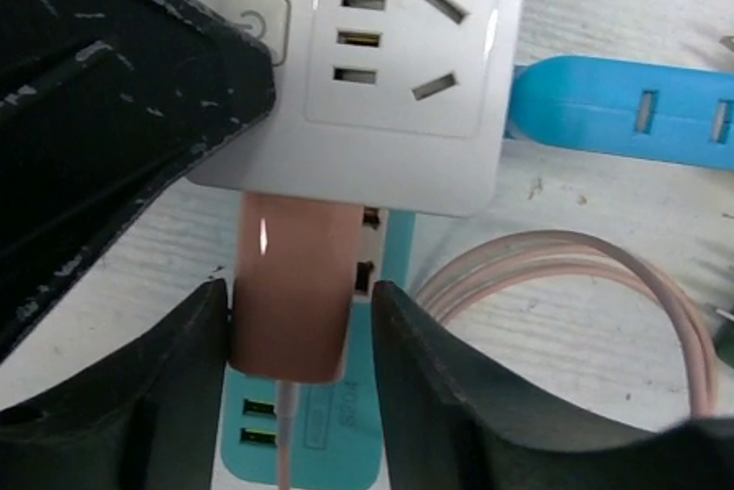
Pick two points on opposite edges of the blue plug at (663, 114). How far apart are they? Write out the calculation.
Real size ≈ 1.6 cm
Endpoints: (658, 159), (669, 68)
Apparent size = √((669 − 658)² + (159 − 68)²) = 92 px
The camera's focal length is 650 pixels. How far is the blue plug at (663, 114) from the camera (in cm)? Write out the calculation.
Distance = focal length × real size ÷ apparent size = 650 × 1.6 ÷ 92 = 11.3 cm
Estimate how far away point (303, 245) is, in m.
0.133
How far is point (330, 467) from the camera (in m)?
0.193
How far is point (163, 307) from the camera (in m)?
0.221
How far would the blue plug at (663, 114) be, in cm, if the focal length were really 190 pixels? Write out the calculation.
Distance = focal length × real size ÷ apparent size = 190 × 1.6 ÷ 92 = 3.3 cm
